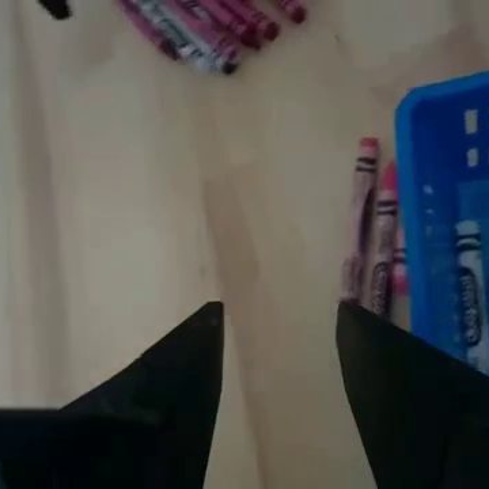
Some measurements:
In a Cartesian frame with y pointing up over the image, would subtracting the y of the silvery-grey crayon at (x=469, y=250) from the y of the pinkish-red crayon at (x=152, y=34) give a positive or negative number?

Positive.

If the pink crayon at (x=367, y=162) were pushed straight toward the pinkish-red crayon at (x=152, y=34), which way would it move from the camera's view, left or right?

Left.

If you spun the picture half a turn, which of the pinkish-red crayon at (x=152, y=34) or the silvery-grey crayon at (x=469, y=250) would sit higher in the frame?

The silvery-grey crayon.

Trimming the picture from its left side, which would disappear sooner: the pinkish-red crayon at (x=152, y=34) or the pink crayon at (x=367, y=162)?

The pinkish-red crayon.

